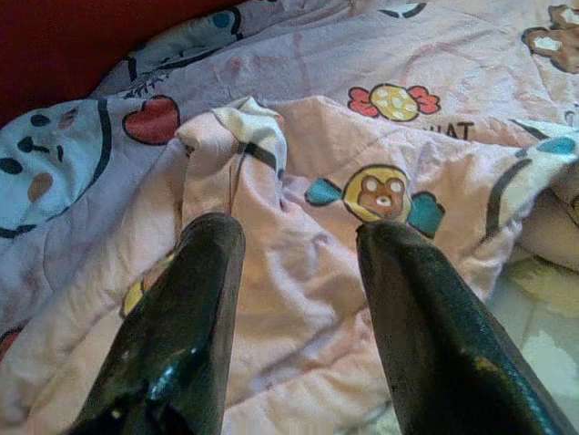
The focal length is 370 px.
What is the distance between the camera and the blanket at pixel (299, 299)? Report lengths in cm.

28 cm

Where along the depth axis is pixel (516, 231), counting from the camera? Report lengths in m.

0.28 m

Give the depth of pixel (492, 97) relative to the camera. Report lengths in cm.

46 cm

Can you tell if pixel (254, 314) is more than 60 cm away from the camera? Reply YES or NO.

NO

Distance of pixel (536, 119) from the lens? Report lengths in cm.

44 cm

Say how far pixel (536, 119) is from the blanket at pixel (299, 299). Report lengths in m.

0.38 m

